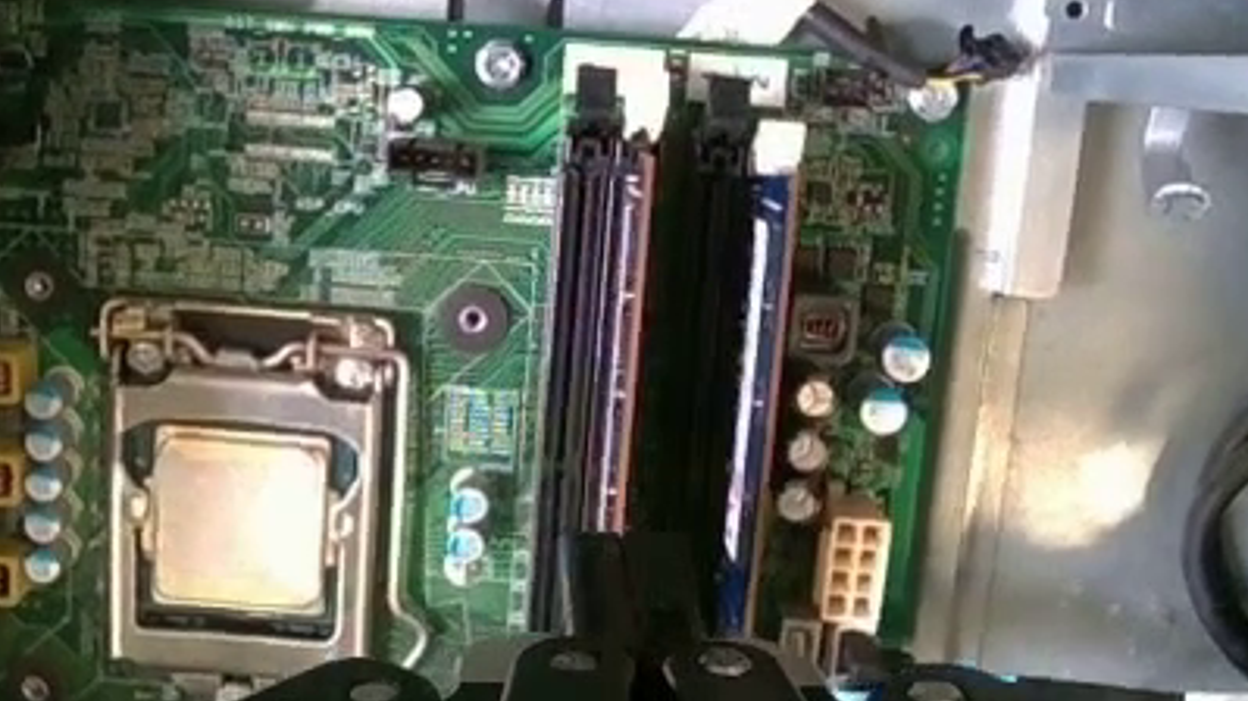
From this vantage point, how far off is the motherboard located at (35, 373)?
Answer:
roughly 0.213 m
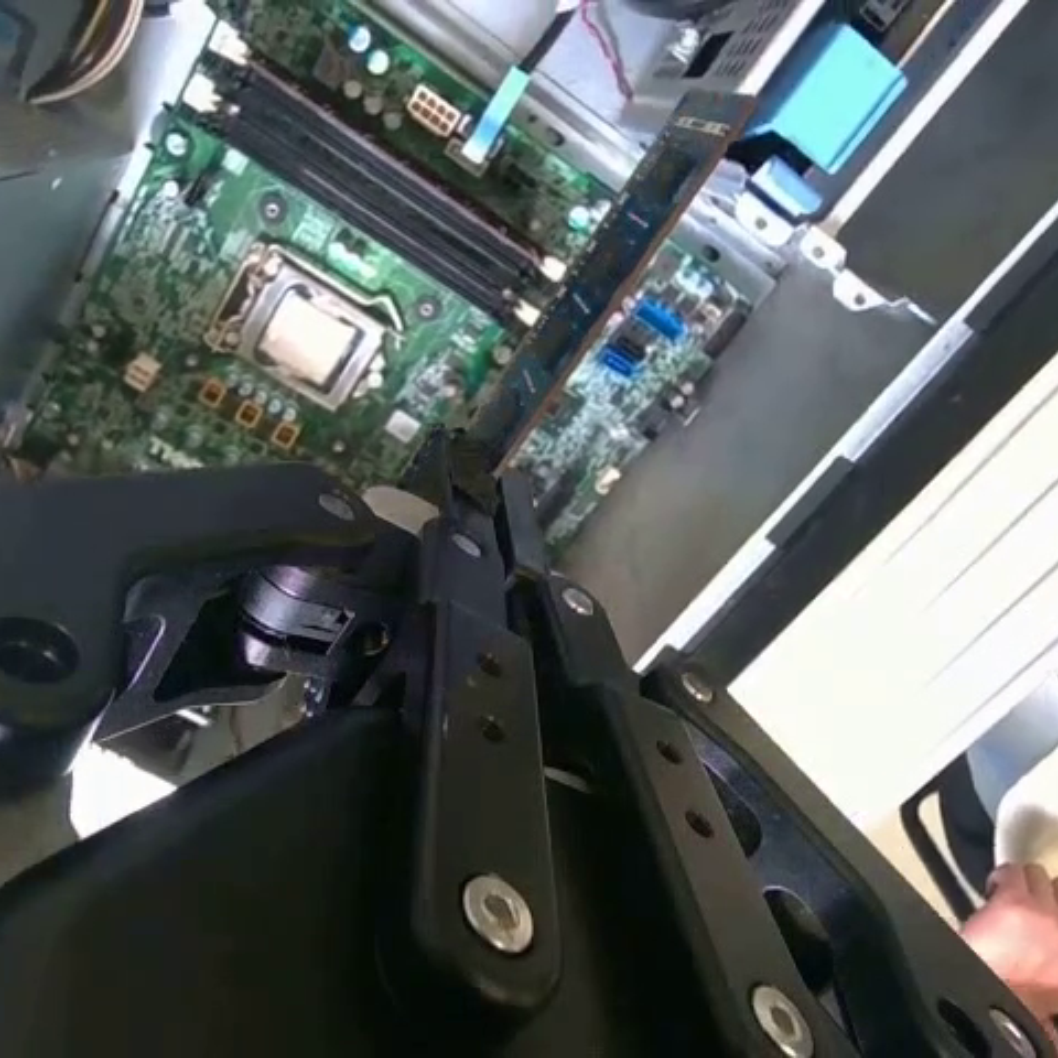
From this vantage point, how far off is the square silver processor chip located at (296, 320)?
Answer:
roughly 0.373 m
